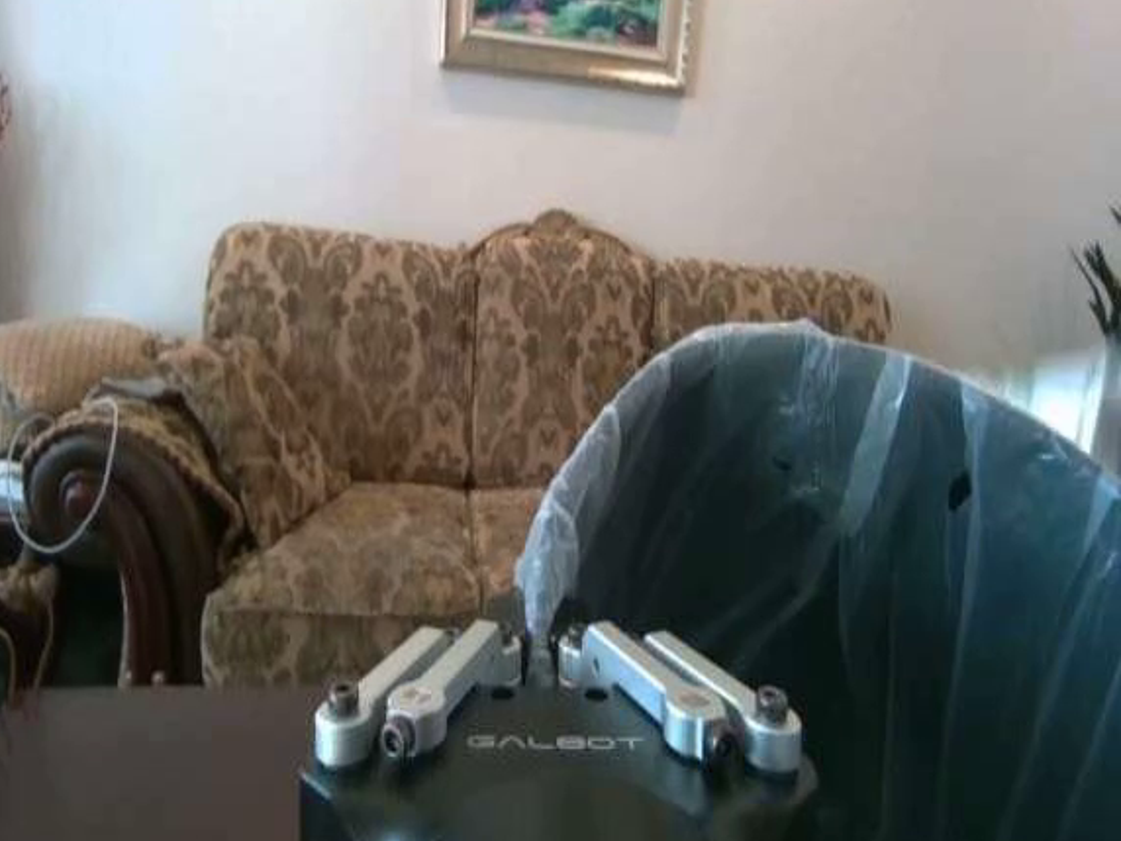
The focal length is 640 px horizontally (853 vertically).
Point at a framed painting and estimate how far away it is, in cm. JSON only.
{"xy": [575, 2], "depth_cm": 204.8}
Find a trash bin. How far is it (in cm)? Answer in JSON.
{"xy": [861, 532], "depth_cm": 25.3}
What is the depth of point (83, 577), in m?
1.208
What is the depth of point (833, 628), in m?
0.264
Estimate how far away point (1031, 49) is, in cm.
223.9
